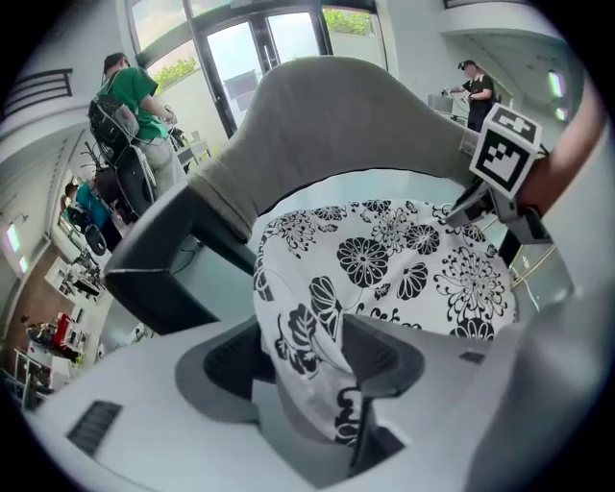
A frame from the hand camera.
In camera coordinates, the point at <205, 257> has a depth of 3.2ft.
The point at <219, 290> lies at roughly 2.5ft from the camera.
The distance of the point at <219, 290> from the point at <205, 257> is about 1.3ft.
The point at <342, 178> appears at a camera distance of 4.7ft.
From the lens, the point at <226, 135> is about 5.1ft away.
